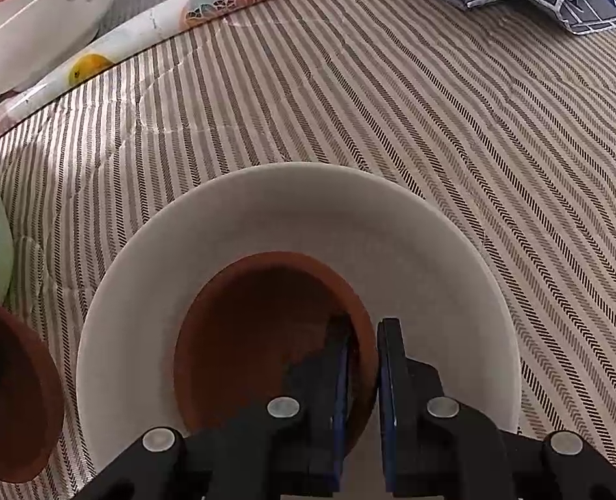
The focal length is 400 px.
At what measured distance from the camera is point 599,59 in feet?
0.65

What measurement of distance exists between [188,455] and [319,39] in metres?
0.25

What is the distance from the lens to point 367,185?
0.374 feet

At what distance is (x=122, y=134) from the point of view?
0.23m

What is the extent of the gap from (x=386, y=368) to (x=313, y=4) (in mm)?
272

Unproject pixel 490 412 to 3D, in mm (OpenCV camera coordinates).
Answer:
(43, 41, 85)

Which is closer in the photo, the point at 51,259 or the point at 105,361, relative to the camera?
the point at 105,361

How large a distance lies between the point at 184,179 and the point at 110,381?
12.3cm

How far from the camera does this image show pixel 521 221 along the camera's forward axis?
161 millimetres

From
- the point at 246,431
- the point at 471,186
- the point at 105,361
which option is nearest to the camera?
the point at 246,431

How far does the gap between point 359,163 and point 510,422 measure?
0.14 m

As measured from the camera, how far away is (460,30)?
0.23m

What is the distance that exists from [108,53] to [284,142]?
179 mm

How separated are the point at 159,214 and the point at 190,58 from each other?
0.603 ft

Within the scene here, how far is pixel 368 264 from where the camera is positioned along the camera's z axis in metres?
0.13

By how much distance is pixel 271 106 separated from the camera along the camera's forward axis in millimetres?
216

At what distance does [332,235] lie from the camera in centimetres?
12.8

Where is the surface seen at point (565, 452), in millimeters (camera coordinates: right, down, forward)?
(47, 40, 58)

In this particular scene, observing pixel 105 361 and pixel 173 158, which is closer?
pixel 105 361

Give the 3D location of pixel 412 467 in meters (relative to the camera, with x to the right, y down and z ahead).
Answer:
(0.018, 0.042, 0.067)

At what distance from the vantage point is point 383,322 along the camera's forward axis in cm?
11.0

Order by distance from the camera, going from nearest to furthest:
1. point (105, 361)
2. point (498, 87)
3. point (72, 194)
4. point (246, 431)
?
point (246, 431)
point (105, 361)
point (498, 87)
point (72, 194)

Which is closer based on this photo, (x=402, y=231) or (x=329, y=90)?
(x=402, y=231)
